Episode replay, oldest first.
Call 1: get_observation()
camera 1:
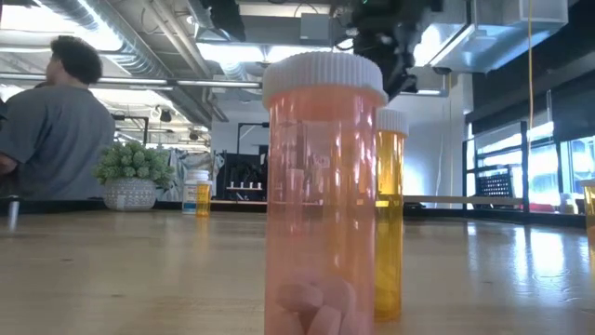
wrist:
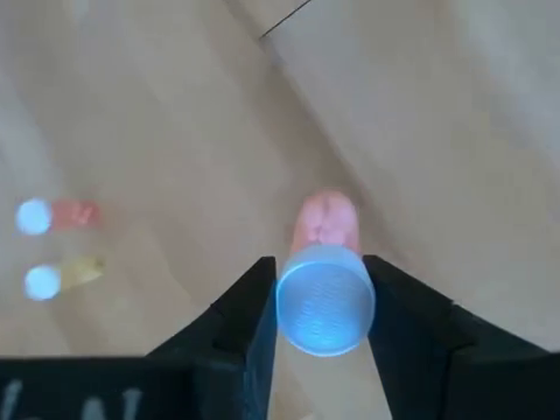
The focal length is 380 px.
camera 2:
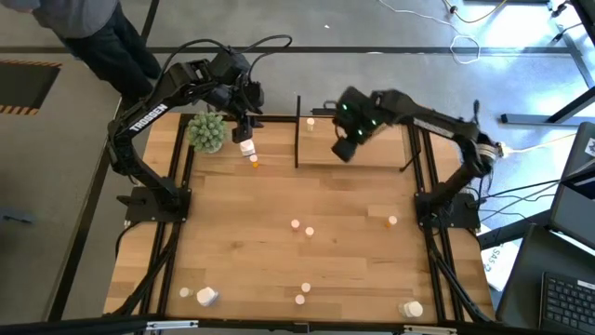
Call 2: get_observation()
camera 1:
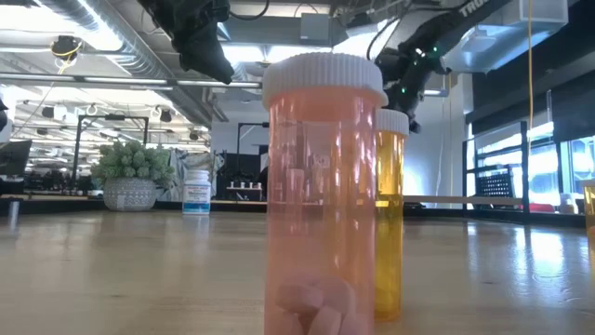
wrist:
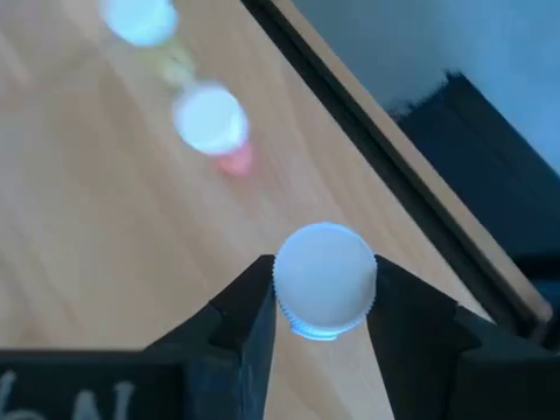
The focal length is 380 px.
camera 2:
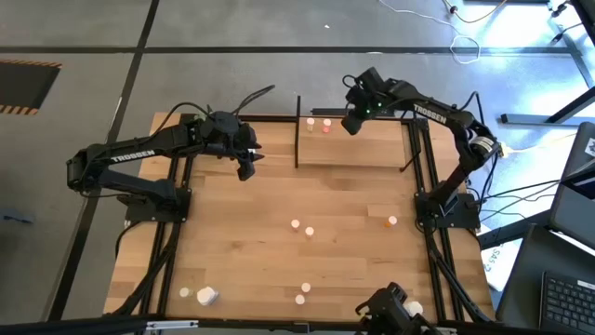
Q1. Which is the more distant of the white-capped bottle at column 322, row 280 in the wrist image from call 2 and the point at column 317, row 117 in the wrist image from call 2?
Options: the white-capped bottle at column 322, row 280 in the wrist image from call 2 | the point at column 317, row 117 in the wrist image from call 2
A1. the point at column 317, row 117 in the wrist image from call 2

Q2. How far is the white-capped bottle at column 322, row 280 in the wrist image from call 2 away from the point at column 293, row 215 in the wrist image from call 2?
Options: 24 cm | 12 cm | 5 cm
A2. 12 cm

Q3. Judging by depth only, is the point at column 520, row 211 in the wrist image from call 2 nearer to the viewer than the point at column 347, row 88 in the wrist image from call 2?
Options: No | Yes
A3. No

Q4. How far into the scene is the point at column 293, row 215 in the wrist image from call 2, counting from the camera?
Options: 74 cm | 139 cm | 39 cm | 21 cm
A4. 21 cm

